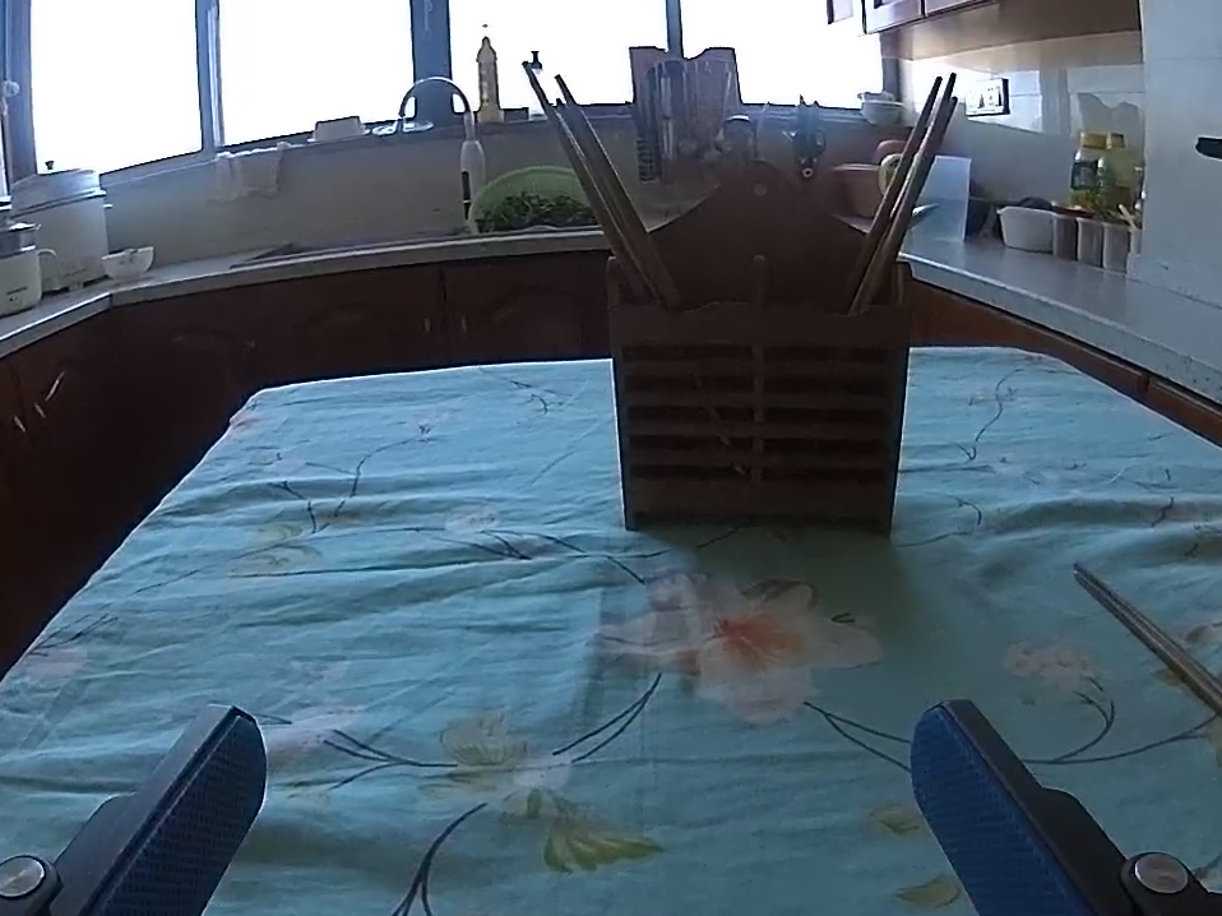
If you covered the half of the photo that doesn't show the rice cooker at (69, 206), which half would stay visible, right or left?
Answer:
Left.
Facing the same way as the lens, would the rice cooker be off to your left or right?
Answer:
Left.
